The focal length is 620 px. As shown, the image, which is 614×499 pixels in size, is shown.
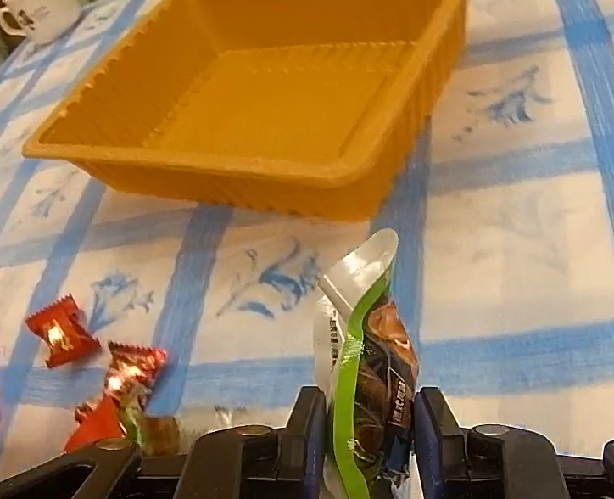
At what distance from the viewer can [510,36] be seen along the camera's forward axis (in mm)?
383

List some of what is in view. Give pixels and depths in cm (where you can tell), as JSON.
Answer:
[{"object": "green-edged snack pouch", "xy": [367, 385], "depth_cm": 12.3}, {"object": "orange tray", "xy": [439, 63]}]

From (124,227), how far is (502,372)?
0.269 m

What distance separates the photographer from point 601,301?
0.243m

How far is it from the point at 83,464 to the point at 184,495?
0.75 inches

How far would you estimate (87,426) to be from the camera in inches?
10.66

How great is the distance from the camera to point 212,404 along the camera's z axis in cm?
29.2

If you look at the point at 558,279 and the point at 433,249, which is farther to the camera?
the point at 433,249

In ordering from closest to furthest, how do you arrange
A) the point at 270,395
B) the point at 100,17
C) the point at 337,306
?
the point at 337,306
the point at 270,395
the point at 100,17

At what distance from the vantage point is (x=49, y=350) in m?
0.365

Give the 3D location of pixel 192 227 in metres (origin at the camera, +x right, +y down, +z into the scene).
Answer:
(-0.070, -0.014, 0.382)

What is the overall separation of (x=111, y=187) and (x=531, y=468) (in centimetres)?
41.0

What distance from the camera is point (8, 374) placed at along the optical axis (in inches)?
14.53

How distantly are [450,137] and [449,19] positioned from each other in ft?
0.225

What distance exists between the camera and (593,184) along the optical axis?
28.3 cm

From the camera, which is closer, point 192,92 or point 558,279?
point 558,279

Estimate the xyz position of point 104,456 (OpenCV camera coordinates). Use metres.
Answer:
(-0.031, 0.030, 0.088)

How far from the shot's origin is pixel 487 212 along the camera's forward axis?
0.298m
